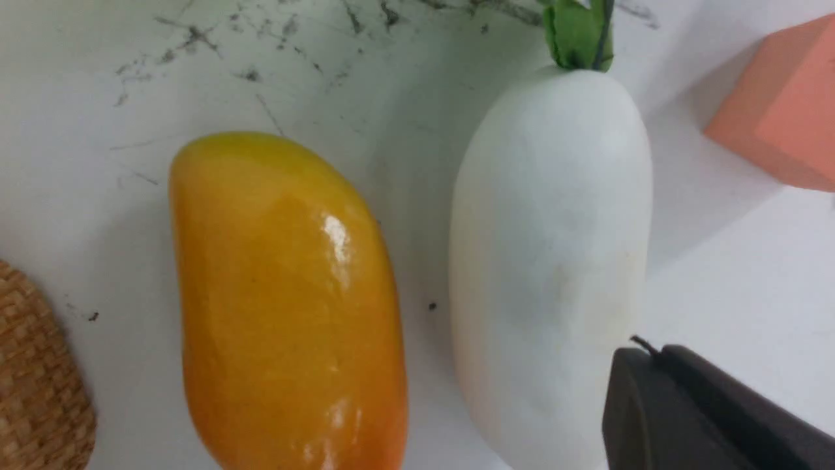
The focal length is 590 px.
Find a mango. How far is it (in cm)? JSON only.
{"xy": [294, 369], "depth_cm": 14.7}
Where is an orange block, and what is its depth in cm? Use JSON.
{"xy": [772, 125], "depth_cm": 15.0}
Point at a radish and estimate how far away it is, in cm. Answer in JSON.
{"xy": [552, 200], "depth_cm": 13.4}
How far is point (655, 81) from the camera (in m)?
0.184
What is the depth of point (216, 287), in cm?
14.6
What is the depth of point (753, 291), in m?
0.191
